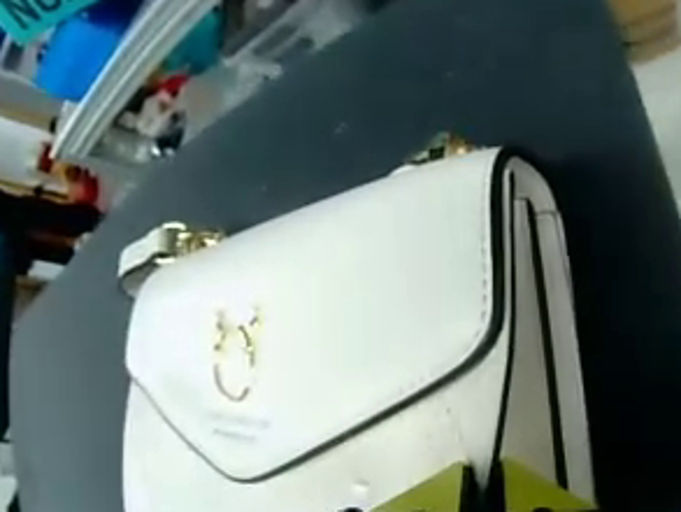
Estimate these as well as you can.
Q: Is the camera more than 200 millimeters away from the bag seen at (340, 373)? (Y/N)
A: N
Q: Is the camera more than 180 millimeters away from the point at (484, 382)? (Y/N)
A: N
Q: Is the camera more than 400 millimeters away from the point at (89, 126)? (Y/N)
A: Y
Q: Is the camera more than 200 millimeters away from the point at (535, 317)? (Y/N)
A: N
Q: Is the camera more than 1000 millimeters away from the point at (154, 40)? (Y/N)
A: N
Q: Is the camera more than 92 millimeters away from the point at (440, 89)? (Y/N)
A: Y
